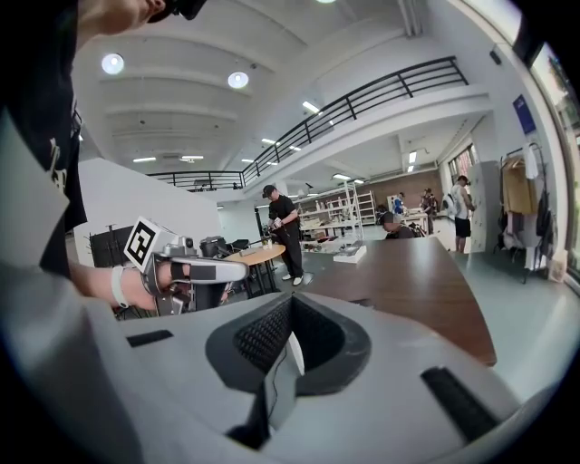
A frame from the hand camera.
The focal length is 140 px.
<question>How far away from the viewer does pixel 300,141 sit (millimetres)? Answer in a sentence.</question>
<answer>From the lens, pixel 300,141 is about 3946 millimetres away.</answer>
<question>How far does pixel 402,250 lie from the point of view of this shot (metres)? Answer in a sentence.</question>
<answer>Looking through the camera, pixel 402,250 is about 0.878 metres away.</answer>
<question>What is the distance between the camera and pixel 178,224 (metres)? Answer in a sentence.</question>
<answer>In camera coordinates, pixel 178,224 has a depth of 2.862 metres.</answer>
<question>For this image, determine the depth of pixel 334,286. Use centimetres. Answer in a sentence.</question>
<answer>The distance between the lens and pixel 334,286 is 67.8 centimetres.</answer>
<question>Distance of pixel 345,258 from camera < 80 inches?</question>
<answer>Yep.</answer>
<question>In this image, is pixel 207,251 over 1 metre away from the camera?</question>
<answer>Yep.</answer>
